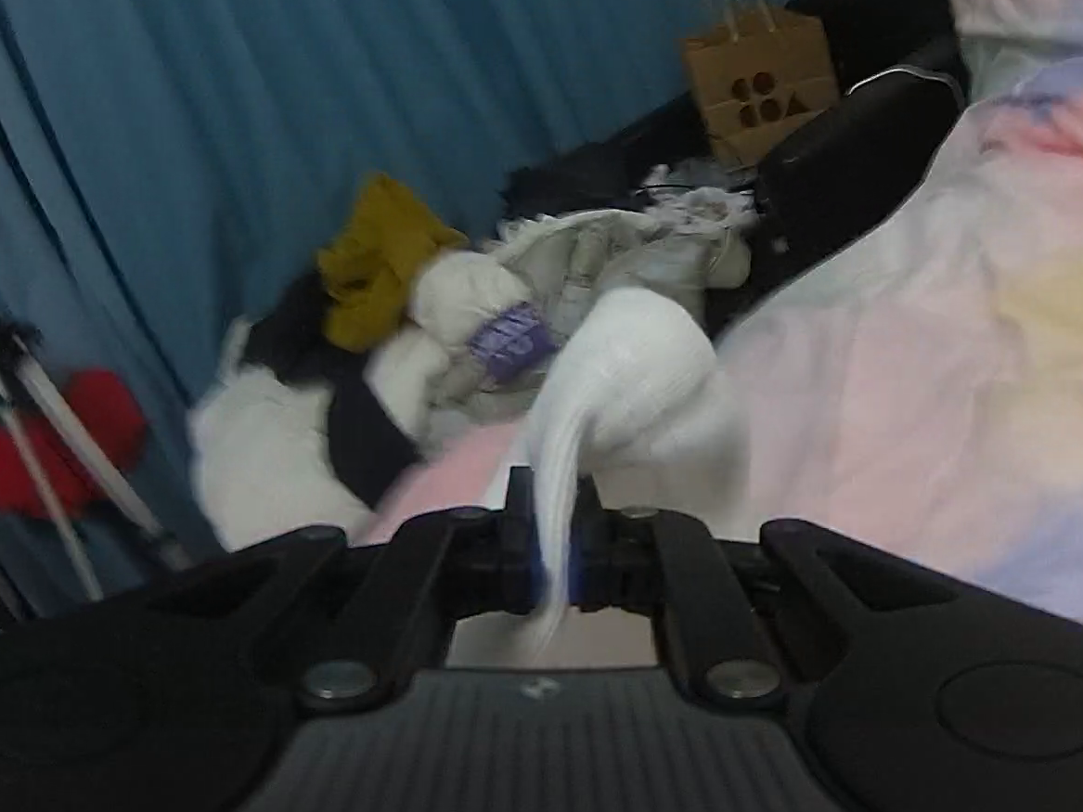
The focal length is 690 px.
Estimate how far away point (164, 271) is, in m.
1.283
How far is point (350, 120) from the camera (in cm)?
138.9
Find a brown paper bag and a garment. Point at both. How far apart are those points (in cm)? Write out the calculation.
Brown paper bag: pixel (761, 73), depth ≈ 137.8 cm
Garment: pixel (369, 271), depth ≈ 110.5 cm
Difference in the image plane ≈ 87.9 cm
Depth difference = 137.8 − 110.5 = 27.3 cm
Straight-line distance = √(difference in the image plane² + depth difference²) = √(87.9² + 27.3²) = 92.0 cm
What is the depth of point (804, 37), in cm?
131.4
